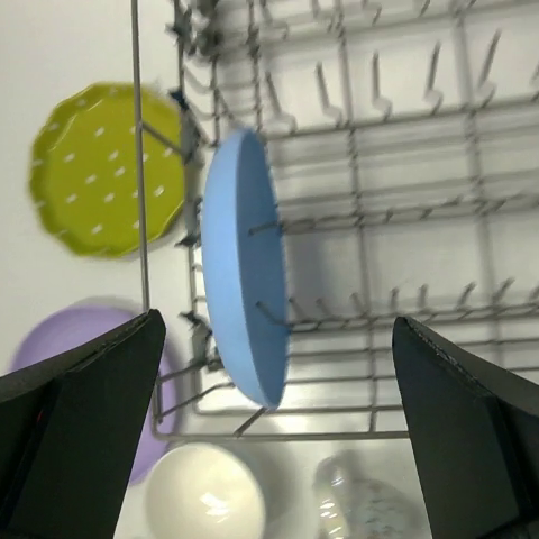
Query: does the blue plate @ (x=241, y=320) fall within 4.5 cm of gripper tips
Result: No
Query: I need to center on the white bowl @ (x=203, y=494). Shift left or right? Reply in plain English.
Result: Compared with the jaws, the white bowl is off to the left.
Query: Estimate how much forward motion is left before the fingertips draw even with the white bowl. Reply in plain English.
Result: To be level with the white bowl, the gripper must still advance 2.4 cm.
